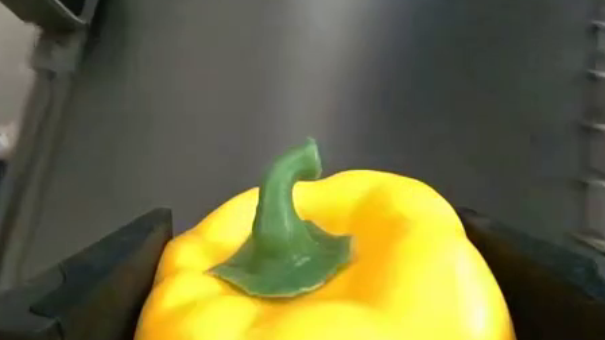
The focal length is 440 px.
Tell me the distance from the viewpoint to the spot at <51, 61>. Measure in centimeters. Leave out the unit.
20.7
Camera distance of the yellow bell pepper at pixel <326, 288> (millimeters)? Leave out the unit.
78
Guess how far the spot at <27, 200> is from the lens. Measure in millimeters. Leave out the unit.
194
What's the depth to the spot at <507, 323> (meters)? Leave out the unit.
0.072
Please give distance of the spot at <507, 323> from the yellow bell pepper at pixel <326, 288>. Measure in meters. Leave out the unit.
0.029
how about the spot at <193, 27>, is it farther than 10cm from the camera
Yes
